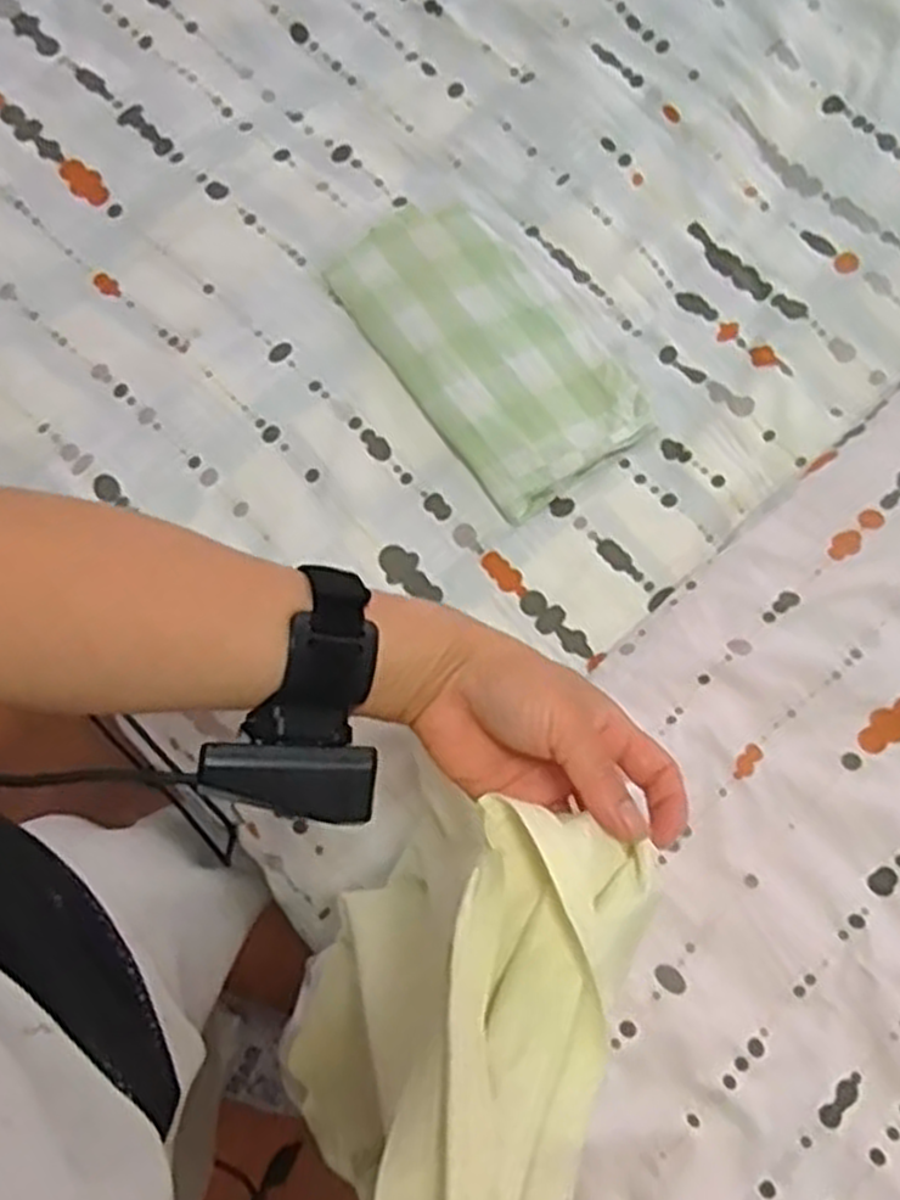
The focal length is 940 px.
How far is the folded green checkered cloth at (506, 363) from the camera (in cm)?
71.8
